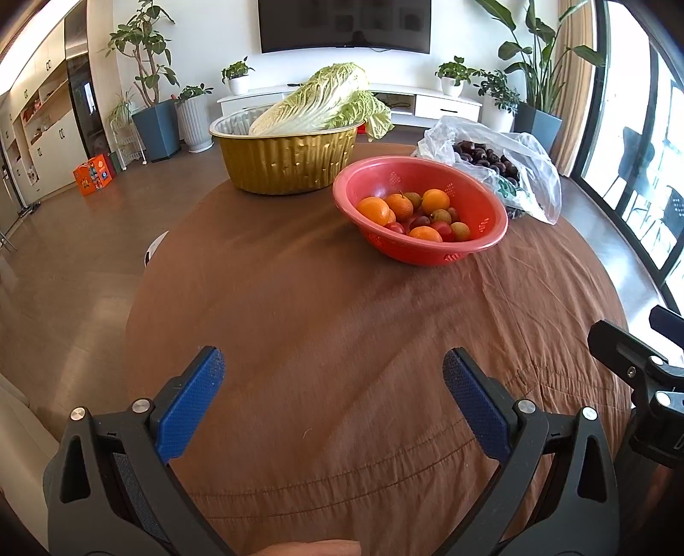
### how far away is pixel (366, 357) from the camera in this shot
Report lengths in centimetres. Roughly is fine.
20cm.

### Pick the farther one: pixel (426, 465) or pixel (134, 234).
Pixel (134, 234).

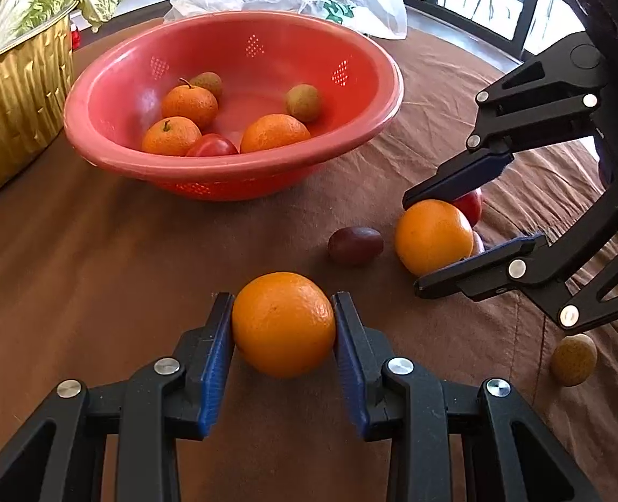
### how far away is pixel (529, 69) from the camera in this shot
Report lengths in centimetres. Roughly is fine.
12cm.

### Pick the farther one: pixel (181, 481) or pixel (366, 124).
Pixel (366, 124).

